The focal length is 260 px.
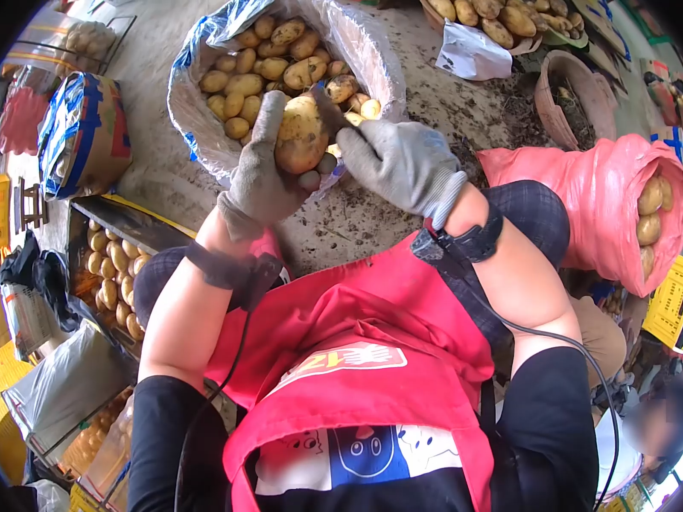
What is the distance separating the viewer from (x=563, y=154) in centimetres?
44.6

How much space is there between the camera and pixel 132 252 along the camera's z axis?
1.854 ft

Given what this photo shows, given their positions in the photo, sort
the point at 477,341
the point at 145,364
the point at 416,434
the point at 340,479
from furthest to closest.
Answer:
the point at 477,341 → the point at 145,364 → the point at 416,434 → the point at 340,479

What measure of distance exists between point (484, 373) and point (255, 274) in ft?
1.242

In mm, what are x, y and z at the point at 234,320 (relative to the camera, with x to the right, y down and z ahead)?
(-151, 89, 342)

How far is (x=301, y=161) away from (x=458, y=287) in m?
0.270

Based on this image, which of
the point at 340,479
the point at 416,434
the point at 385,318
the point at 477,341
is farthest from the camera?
the point at 385,318

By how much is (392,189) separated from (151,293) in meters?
0.309

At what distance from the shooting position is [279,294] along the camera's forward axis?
16.49 inches

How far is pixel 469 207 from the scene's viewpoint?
221 mm

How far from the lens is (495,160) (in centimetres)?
57.6

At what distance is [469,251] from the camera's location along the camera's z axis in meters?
0.234

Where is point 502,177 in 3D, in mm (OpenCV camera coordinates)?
(418, -211, 570)

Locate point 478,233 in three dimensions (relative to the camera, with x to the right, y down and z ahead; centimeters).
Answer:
(12.8, -2.2, 22.2)

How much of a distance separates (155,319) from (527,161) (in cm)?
81.7

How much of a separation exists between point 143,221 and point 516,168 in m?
1.036

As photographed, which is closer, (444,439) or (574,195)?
(444,439)

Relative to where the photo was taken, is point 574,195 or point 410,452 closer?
point 410,452

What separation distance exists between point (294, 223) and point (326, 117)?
490mm

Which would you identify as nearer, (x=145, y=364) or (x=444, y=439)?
(x=444, y=439)

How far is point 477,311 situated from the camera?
33.1cm

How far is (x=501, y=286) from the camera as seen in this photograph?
9.58 inches

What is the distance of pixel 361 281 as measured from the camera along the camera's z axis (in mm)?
500
